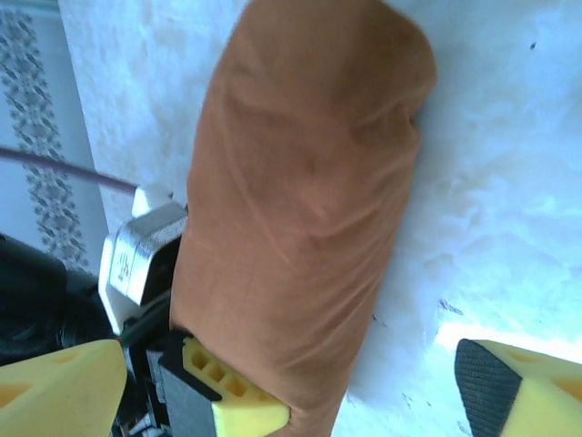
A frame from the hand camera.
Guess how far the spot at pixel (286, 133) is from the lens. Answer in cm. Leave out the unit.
12.4
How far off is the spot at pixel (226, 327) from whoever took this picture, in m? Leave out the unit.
0.166
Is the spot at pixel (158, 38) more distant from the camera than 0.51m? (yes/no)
no
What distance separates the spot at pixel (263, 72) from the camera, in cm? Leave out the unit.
12.1
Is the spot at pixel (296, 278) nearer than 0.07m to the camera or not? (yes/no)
no
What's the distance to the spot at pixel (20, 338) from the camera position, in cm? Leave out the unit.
21.0
